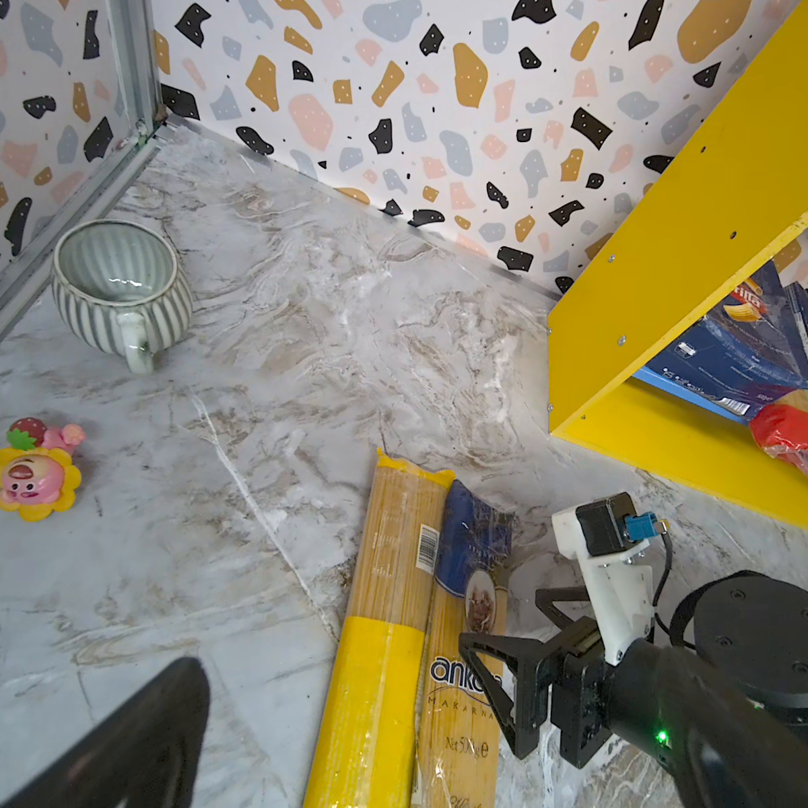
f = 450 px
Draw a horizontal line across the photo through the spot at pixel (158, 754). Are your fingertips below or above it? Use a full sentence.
The fingertips appear above the spot at pixel (158, 754) in the photo.
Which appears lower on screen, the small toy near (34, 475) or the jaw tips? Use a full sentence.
The jaw tips are lower in the picture.
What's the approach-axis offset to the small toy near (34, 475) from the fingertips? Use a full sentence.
Counting only the direction the gripper points, the small toy near (34, 475) is ahead of the jaw tips by 21.6 centimeters.
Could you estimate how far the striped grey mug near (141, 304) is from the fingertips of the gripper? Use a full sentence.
The striped grey mug near (141, 304) is located 38.5 centimeters from the end effector's fingertips.
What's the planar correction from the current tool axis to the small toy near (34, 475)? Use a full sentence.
The alignment correction needed for the small toy near (34, 475) in the end effector's frame is 28.2 centimeters to the left and 8.6 centimeters down.
